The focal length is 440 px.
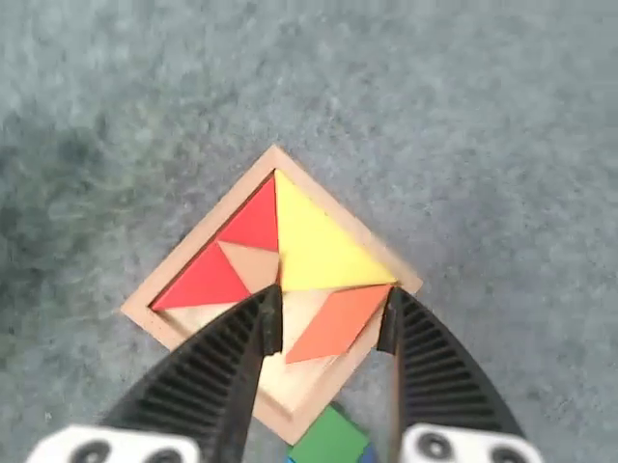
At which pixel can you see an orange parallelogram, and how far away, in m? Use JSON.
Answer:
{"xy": [337, 322], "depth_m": 0.259}

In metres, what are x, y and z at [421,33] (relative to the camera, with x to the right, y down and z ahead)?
(0.074, -0.122, 0.278)

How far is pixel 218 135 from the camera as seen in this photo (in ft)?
0.828

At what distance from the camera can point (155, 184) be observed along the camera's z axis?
0.246m

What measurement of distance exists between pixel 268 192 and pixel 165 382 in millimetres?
171

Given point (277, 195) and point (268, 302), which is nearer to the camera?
point (268, 302)

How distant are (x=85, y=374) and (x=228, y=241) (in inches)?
4.13

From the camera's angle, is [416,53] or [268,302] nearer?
[268,302]

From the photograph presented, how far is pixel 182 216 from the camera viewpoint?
248mm

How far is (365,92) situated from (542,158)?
0.128m

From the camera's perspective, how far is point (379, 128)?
0.890 feet

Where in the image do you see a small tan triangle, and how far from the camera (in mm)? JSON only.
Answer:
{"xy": [253, 262], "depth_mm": 252}

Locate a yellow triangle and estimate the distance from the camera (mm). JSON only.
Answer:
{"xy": [315, 246], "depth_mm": 261}

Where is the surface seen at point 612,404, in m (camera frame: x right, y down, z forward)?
(0.214, 0.123, 0.302)

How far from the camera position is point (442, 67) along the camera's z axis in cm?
28.0

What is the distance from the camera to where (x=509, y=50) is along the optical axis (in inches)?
11.38

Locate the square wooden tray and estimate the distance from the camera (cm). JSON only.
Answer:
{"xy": [154, 310], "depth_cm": 24.3}

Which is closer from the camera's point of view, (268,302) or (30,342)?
(268,302)

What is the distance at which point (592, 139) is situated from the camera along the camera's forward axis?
30.0cm

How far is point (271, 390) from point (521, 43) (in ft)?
0.893

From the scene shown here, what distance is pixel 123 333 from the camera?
0.797ft
